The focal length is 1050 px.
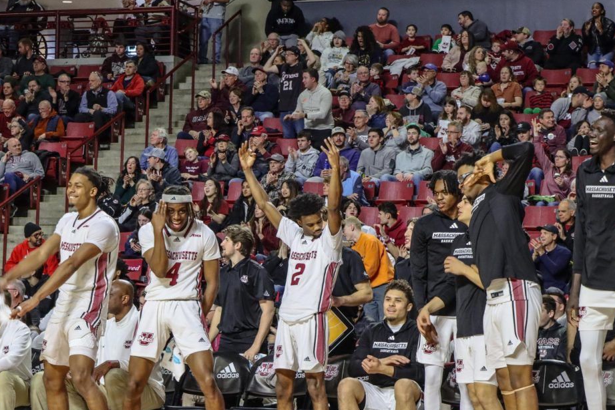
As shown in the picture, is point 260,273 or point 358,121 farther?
point 358,121

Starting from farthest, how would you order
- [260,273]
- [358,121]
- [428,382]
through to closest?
1. [358,121]
2. [260,273]
3. [428,382]

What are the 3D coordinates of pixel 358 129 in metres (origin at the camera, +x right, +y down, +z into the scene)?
(0.69, -1.04, 14.32)

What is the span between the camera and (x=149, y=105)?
56.2ft

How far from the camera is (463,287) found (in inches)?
285

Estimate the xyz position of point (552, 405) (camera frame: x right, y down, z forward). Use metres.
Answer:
(1.82, 1.49, 7.86)

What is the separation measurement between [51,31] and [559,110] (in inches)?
554

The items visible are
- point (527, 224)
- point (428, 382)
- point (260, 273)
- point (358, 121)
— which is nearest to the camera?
point (428, 382)

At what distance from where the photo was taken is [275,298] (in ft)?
30.6

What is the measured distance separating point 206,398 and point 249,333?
173 centimetres

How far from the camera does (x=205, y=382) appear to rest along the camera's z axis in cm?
766

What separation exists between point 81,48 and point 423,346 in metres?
16.2

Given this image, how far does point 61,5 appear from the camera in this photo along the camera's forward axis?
24.0 meters

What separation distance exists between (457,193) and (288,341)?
5.52 ft

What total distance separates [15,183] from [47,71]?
12.7 feet

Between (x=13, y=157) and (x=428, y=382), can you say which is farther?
(x=13, y=157)

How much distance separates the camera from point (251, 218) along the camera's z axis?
12271 millimetres

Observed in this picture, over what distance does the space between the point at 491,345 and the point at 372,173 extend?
6769 mm

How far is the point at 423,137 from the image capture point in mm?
13992

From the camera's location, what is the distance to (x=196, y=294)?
803 cm

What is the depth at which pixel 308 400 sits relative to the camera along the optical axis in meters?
8.69

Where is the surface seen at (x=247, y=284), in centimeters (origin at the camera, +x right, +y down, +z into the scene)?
(-53, 70, 932)

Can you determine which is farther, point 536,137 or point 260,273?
point 536,137
